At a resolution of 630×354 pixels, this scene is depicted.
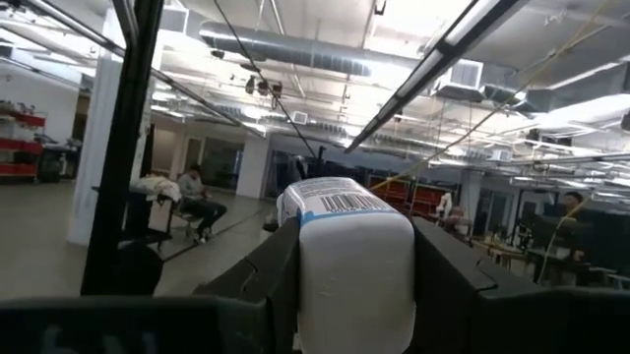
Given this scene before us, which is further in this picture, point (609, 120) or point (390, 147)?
point (390, 147)

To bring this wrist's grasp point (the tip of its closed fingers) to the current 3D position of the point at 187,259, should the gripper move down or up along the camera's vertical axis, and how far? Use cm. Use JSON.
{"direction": "down", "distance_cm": 94.2}

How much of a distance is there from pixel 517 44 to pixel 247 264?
3.851 meters

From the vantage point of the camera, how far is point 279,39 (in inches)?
131.96

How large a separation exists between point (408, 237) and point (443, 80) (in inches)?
144.86

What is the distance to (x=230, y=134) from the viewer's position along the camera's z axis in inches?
205.58

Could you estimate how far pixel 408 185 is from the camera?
16.719 ft

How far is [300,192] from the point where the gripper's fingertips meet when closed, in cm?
2.3

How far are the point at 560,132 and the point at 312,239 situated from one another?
18.554 ft

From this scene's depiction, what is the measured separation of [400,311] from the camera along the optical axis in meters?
0.088

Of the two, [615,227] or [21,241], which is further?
[615,227]

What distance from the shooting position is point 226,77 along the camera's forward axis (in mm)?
4846

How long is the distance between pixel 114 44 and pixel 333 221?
3.652 meters

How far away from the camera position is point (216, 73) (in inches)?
188.85

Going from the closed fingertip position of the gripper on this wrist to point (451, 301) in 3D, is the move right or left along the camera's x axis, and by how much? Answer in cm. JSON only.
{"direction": "right", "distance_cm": 1.9}

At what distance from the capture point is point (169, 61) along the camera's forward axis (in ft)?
14.977

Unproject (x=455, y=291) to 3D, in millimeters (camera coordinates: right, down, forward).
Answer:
(30, 25, 69)

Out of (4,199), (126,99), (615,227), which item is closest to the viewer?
(126,99)

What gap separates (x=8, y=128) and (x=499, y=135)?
24.437 feet

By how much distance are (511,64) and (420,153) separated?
1.978 meters

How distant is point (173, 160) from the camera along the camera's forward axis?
5006mm

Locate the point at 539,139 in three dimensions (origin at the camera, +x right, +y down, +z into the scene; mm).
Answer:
(3297, -578, 4699)

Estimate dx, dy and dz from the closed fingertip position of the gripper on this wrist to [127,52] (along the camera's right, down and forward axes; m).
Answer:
(-0.330, -0.229, 0.421)

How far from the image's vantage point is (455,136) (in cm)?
491.8

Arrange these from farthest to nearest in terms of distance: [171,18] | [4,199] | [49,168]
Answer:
[49,168], [4,199], [171,18]

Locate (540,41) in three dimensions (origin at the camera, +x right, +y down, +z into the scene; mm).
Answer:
(2104, -1287, 2981)
